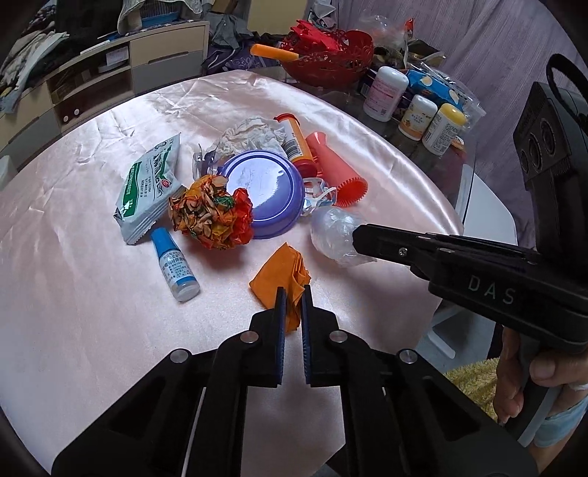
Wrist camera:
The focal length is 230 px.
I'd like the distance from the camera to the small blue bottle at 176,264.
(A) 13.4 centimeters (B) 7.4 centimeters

(A)

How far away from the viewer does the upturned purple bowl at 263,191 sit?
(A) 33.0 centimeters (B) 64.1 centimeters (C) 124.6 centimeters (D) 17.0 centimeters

(D)

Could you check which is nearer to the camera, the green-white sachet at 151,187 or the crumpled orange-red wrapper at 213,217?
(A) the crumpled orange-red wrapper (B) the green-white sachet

(A)

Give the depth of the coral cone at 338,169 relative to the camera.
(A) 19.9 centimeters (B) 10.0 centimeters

(A)

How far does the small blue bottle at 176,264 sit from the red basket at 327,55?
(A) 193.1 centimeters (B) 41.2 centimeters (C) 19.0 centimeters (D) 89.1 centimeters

(B)

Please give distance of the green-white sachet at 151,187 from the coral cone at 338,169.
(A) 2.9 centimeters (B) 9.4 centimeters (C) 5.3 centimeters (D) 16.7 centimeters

(D)

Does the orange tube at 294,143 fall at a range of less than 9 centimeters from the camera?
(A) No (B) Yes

(A)

